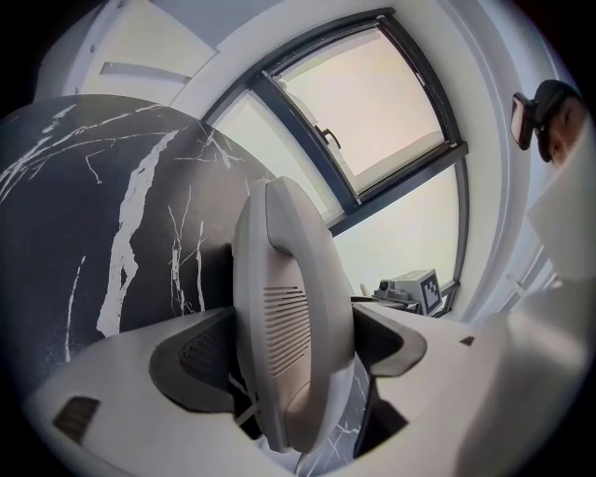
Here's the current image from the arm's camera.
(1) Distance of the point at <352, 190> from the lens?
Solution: about 74.5 cm
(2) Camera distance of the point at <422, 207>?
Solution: about 78.2 cm
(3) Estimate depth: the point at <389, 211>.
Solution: about 82.1 cm
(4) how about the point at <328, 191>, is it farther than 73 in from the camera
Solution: no
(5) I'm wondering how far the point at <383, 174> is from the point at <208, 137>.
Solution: about 86.2 cm
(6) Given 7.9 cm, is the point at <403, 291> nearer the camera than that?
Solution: no
